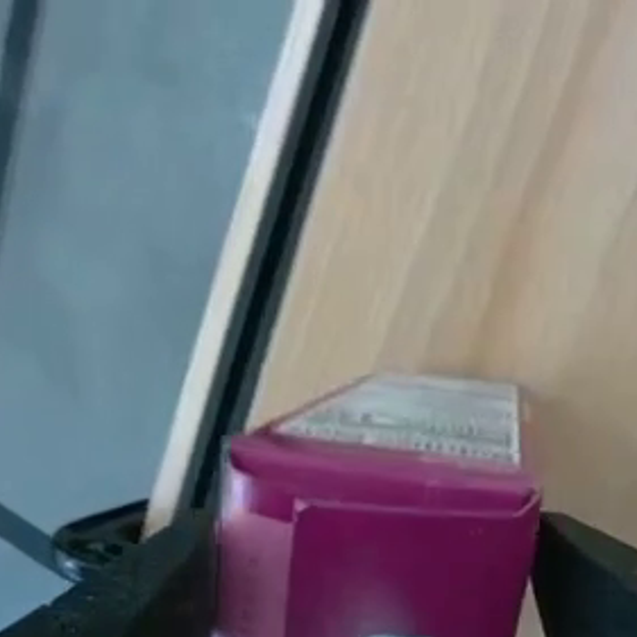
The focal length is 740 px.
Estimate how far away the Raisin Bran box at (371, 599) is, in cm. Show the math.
Physical span ≈ 3.8 cm
Edges: (218, 588), (519, 610)
Span in pixels = √((519 − 218)² + (610 − 588)²) = 302 px
Distance from the camera = focal length × physical span ÷ span in pixels = 740 × 3.8 ÷ 302 = 9.3 cm
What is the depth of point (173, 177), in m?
1.381
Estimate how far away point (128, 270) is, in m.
1.455
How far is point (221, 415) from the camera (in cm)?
28.7
